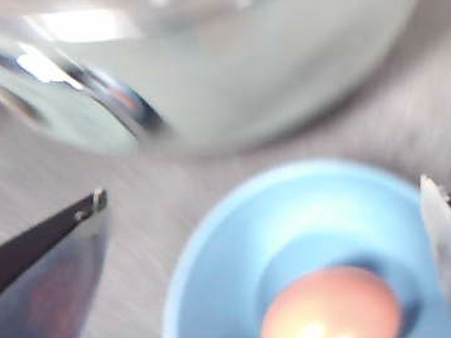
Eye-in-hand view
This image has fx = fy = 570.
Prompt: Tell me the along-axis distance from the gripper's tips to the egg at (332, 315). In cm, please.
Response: 6.5 centimeters

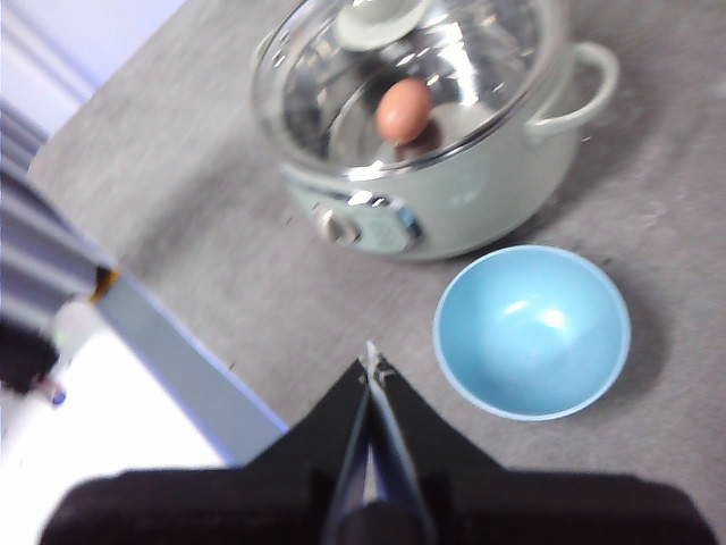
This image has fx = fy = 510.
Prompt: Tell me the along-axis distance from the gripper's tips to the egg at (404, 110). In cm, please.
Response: 32.1 centimeters

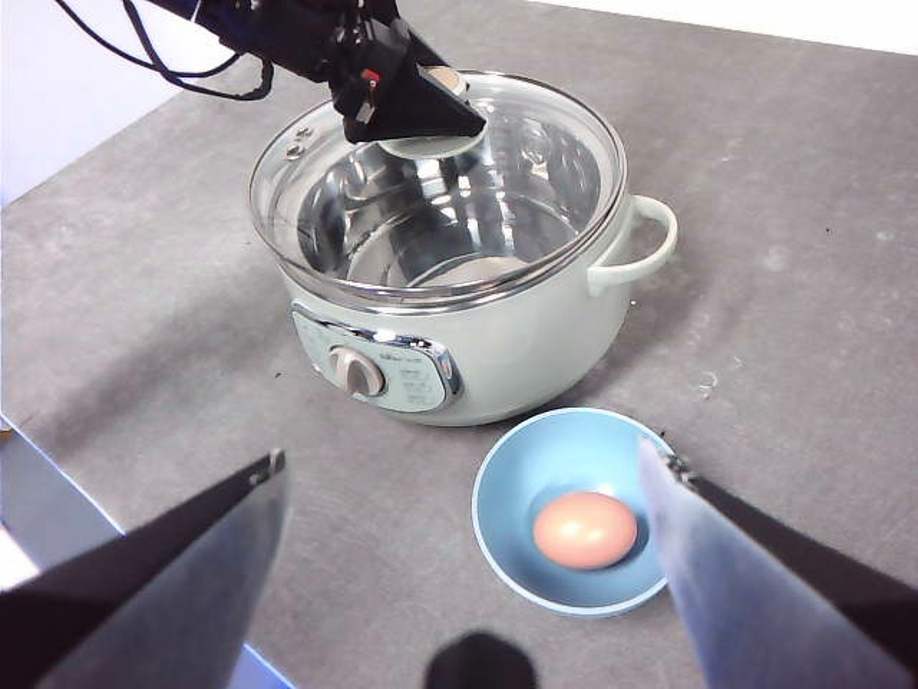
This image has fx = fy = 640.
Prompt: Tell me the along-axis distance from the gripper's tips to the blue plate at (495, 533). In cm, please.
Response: 18.9 centimeters

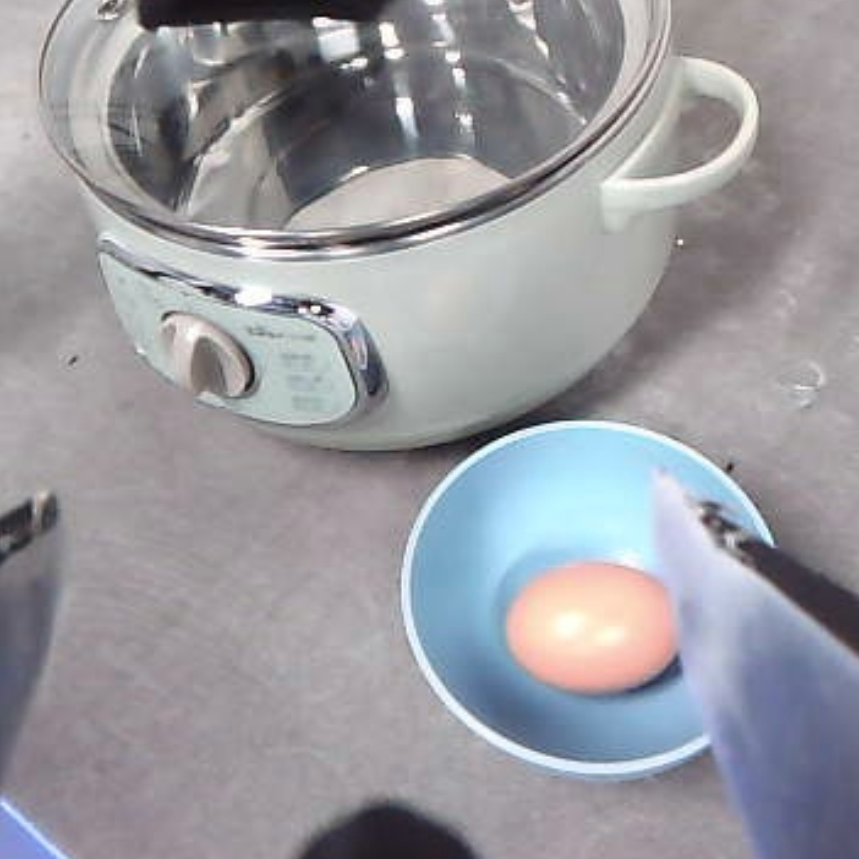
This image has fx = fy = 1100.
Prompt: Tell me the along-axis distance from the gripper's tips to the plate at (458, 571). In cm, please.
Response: 21.4 centimeters

